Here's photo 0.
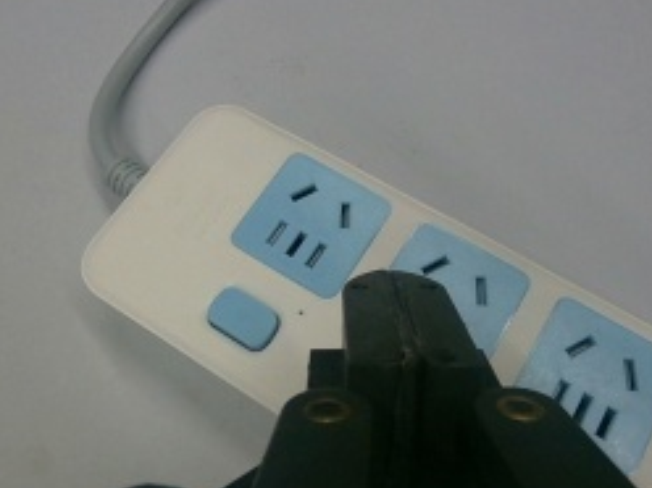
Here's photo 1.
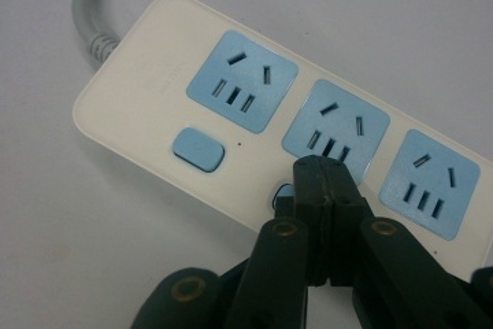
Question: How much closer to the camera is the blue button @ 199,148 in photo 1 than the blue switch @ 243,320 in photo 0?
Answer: 3.9 centimetres

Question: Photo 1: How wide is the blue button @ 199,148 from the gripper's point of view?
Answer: 1.2 centimetres

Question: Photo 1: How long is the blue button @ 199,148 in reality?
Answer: 1.9 centimetres

